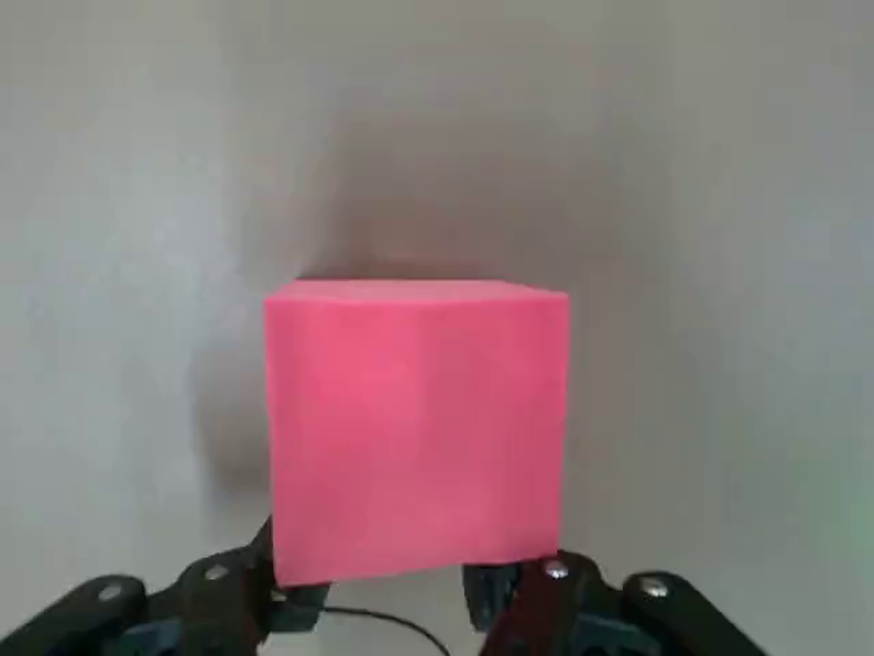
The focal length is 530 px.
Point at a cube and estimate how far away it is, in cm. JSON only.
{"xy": [417, 390], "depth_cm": 10.5}
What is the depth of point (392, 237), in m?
0.158
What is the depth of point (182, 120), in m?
0.143
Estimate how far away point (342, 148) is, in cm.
15.1
